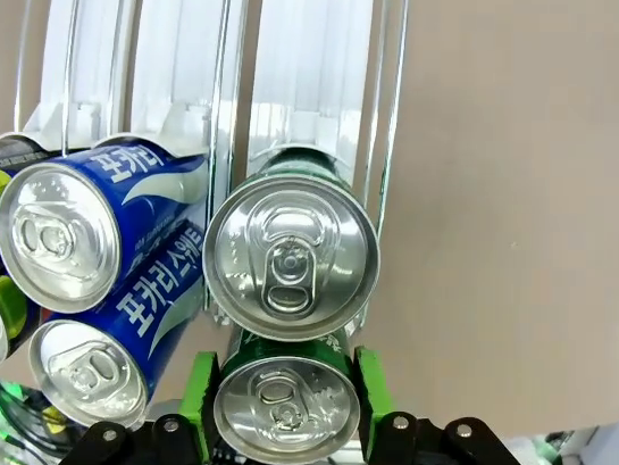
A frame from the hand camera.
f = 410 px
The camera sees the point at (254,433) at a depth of 0.12 meters.
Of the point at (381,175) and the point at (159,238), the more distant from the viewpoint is the point at (381,175).
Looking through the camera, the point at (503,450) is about 0.09 meters away.
